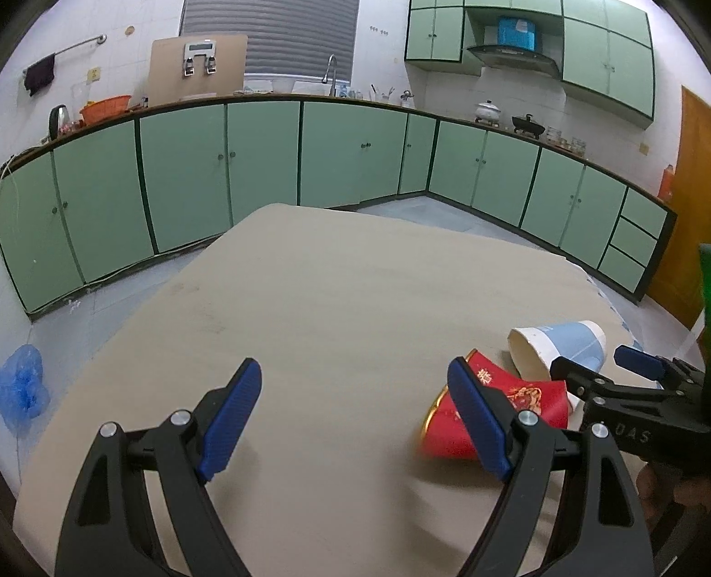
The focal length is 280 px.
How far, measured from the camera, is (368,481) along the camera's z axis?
0.127 m

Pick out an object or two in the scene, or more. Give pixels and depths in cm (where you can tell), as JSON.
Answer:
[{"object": "blue plastic bag", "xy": [21, 388]}, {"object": "red cup", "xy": [522, 402], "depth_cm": 12.5}, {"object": "orange door", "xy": [695, 197]}]

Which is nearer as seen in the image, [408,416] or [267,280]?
[408,416]

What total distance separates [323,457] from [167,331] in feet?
0.553

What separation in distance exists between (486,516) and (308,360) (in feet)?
0.526

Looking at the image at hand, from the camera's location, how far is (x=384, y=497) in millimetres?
120

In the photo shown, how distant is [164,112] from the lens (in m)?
0.839

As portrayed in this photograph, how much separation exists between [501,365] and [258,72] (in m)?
2.100

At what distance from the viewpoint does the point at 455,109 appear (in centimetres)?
238.6

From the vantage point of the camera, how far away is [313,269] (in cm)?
29.6

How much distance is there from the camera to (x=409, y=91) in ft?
7.786

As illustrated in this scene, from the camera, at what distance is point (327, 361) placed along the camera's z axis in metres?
0.198

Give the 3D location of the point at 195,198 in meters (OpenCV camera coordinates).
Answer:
(-0.797, -0.448, 1.183)

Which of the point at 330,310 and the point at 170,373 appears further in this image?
the point at 330,310

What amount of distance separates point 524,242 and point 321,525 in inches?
87.61

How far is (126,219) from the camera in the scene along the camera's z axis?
95.2 cm

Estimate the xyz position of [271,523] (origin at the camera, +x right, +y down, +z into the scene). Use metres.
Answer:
(-0.043, 0.121, 0.102)

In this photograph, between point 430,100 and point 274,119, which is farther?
point 430,100
